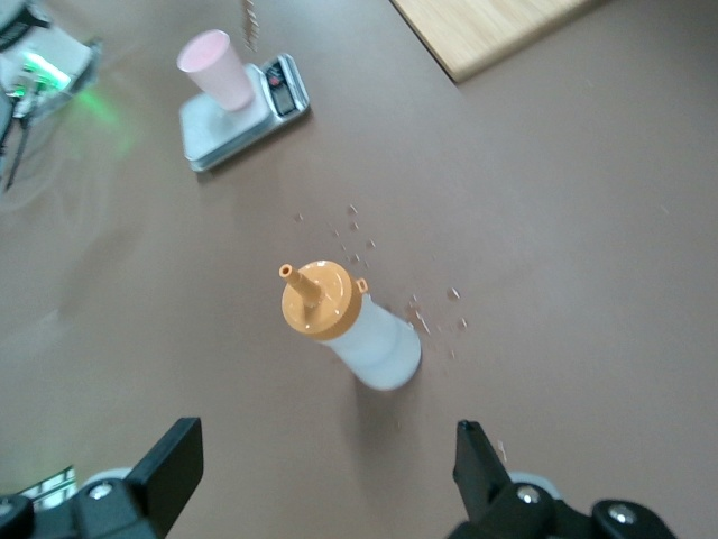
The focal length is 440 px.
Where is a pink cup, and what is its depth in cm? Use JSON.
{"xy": [208, 58], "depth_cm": 56.9}
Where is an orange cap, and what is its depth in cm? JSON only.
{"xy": [322, 297], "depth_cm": 28.8}
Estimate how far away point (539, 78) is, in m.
0.503
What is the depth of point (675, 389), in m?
0.328
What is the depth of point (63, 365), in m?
0.599
